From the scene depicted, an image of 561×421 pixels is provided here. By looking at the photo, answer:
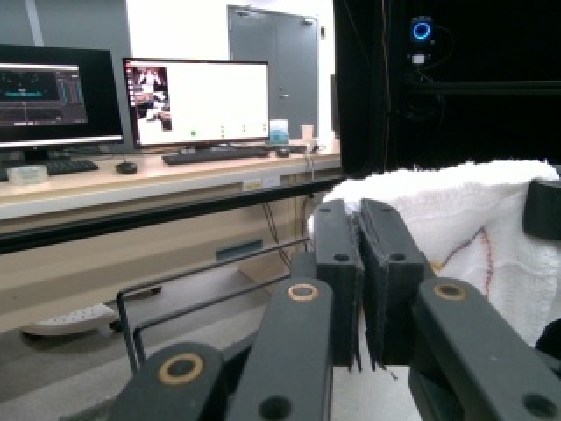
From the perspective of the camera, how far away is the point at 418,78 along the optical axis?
4.394 feet

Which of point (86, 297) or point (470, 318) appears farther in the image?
point (86, 297)

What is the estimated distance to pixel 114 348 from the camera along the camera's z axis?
5.261 ft

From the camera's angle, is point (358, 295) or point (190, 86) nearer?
point (358, 295)

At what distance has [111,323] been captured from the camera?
1706 mm

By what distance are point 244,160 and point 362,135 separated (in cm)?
48.7

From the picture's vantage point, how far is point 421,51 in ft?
4.254

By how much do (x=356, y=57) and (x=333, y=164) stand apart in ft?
1.672

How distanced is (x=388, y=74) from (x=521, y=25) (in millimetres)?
420

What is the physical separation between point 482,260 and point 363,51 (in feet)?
4.268

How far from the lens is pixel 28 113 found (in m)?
1.421

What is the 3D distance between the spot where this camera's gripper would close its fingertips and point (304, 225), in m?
1.603

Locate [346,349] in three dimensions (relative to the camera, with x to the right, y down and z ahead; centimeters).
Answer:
(1.4, 3.0, 8.0)

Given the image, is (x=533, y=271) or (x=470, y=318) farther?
(x=533, y=271)

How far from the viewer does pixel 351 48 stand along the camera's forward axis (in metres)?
1.290

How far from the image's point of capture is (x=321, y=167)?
166.5 centimetres

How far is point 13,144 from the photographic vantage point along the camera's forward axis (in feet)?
4.669

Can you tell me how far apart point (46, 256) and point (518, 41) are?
1.572 meters

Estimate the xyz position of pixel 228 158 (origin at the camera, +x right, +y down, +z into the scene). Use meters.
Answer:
(-0.210, -0.216, 1.605)

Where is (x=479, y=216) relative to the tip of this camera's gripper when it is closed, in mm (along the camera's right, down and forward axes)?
(63, -4, 40)

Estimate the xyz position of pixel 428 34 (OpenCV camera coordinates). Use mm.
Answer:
(512, -608, 1263)

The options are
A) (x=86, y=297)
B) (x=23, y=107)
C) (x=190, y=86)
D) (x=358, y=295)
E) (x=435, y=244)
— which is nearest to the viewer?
(x=358, y=295)

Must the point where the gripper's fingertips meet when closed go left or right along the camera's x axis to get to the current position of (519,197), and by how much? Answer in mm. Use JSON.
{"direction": "right", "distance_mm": 79}

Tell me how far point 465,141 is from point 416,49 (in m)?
0.367

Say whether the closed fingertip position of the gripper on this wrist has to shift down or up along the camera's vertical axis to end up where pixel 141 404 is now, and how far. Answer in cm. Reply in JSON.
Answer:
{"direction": "down", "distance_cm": 1.9}

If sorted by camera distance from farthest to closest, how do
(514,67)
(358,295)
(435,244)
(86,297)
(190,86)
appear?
1. (190,86)
2. (86,297)
3. (514,67)
4. (435,244)
5. (358,295)

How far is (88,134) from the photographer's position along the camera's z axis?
1.523 meters
